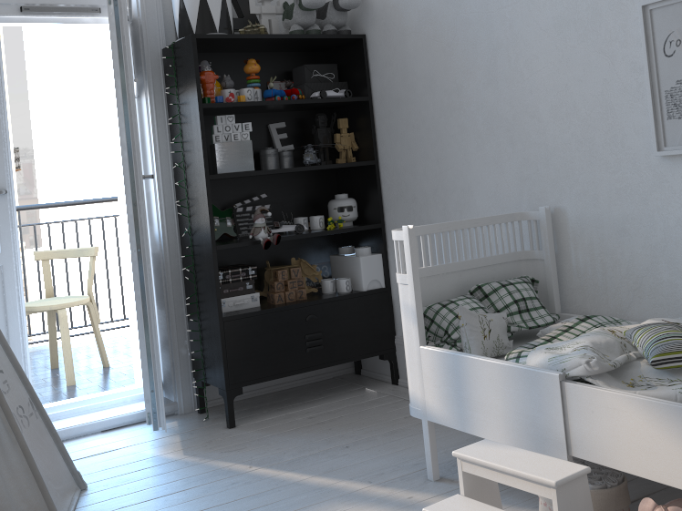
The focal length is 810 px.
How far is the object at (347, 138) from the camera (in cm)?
393.4
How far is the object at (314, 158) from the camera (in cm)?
384.3
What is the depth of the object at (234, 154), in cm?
360.5
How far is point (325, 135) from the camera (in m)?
3.912
